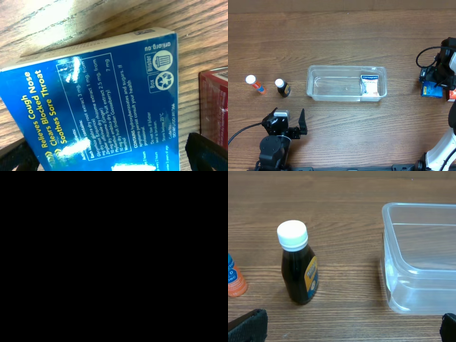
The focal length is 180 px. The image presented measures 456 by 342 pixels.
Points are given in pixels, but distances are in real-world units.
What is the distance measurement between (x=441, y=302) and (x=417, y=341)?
0.06 m

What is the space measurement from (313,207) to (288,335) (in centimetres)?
29.7

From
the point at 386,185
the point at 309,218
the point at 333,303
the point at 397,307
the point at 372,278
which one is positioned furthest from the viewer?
the point at 386,185

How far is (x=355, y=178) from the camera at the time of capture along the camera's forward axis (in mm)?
560

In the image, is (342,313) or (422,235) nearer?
(342,313)

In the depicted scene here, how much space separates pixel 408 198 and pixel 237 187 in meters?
0.46

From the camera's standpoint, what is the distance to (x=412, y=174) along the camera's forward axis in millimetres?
567

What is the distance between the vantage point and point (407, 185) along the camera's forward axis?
53.0 centimetres

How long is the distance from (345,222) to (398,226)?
158mm

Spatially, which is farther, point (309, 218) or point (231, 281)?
point (309, 218)

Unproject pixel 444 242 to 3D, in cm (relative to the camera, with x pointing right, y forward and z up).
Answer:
(16.5, 28.2, 2.3)

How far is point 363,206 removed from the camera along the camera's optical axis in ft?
1.46

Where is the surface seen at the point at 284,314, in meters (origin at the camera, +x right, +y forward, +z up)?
(-0.074, 0.243, -0.076)

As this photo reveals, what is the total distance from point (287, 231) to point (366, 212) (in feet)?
0.89

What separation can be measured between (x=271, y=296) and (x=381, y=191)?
0.40 m

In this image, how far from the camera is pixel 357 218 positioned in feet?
1.33

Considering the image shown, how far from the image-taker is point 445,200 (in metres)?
0.47

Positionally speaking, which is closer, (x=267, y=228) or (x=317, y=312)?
(x=317, y=312)

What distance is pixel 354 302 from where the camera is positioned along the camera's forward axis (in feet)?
0.84

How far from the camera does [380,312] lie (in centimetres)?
24.5

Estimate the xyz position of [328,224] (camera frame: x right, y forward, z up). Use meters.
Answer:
(-0.029, 0.387, 0.069)

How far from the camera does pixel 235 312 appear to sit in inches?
9.66

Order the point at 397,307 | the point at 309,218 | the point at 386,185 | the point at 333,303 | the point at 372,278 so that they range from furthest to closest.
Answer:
the point at 386,185 → the point at 309,218 → the point at 372,278 → the point at 333,303 → the point at 397,307
